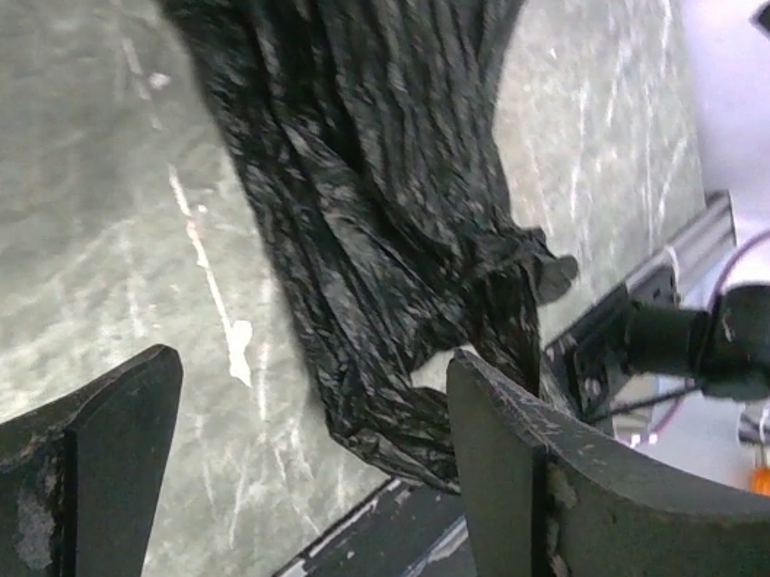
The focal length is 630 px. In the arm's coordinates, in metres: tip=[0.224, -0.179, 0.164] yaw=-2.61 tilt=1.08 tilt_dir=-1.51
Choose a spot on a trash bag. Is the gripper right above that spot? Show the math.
Trash bag: at (344, 26)
Where the gripper would land: (88, 328)
Error right in the picture ~ 0.077 m
Error up in the picture ~ 0.127 m
Picture right, in the arm's axes = (cos(yaw), sin(yaw)) = (cos(-2.61), sin(-2.61)) = (-0.862, -0.507)
Picture up, in the arm's axes = (-sin(yaw), cos(yaw)) = (0.507, -0.862)
Move = error right * picture right + error up * picture up = 0.077 * (-0.862, -0.507) + 0.127 * (0.507, -0.862) = (-0.002, -0.149) m
Goal = tip + move = (0.224, -0.179) + (-0.002, -0.149) = (0.222, -0.328) m
Length of the move = sqrt((-0.002)**2 + (-0.149)**2) = 0.149 m
Lined up (within 0.02 m)? 0.149 >= 0.02, so no
